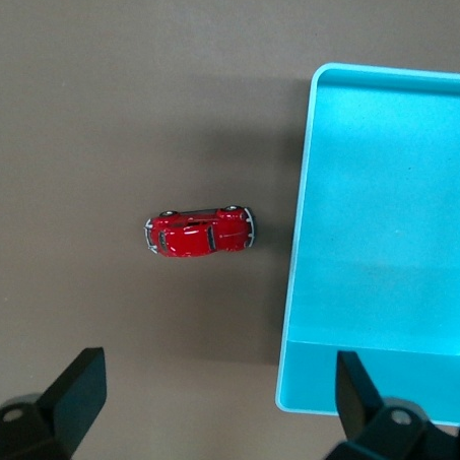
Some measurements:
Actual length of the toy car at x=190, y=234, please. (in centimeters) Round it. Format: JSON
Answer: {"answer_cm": 12}
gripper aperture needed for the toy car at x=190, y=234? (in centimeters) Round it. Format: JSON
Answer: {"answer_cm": 5}
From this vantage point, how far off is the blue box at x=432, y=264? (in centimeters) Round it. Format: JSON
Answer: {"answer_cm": 43}
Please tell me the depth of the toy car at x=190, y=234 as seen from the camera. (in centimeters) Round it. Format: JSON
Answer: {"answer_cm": 40}
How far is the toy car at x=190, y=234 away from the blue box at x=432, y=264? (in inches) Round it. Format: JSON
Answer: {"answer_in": 10}
